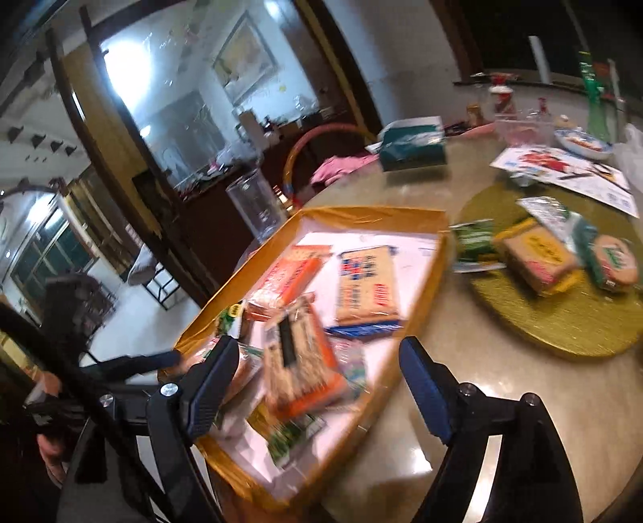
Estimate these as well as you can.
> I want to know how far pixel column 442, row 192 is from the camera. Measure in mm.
397 millimetres.
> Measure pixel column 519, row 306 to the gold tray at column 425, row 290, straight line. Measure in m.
0.106 metres.
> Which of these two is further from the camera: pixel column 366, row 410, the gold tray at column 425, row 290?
The gold tray at column 425, row 290.
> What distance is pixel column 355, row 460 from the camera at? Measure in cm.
16.4 centimetres.
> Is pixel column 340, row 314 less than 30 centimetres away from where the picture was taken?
Yes.
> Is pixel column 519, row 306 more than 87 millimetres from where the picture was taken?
Yes.
